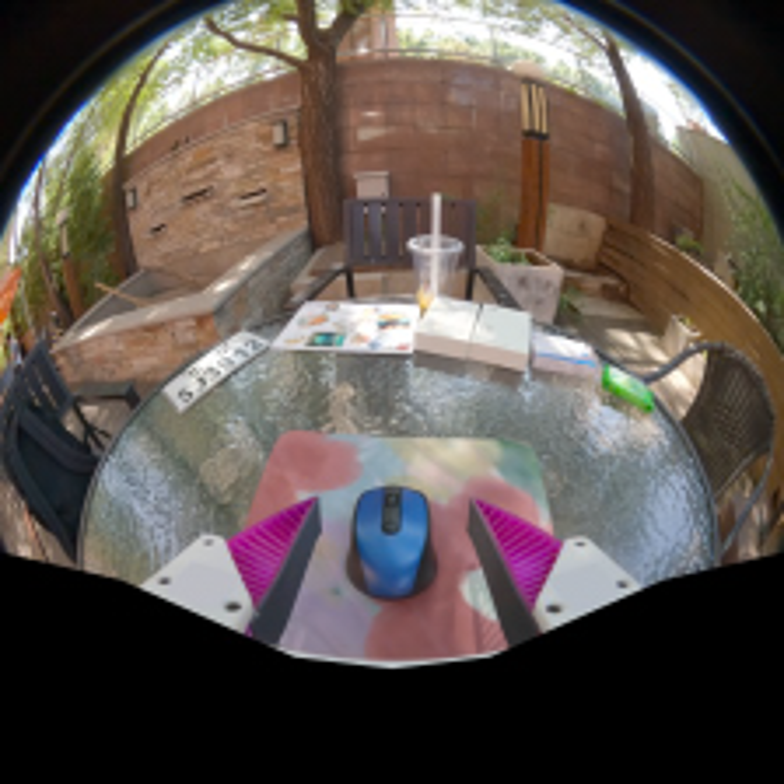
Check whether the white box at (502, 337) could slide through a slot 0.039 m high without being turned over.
yes
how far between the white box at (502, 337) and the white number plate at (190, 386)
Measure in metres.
roughly 0.430 m
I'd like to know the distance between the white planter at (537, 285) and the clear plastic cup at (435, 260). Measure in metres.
roughly 1.292 m
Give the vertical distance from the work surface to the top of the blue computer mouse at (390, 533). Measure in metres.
roughly 0.040 m
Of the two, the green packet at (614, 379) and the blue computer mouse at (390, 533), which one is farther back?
the green packet
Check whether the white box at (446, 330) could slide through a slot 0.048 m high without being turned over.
yes
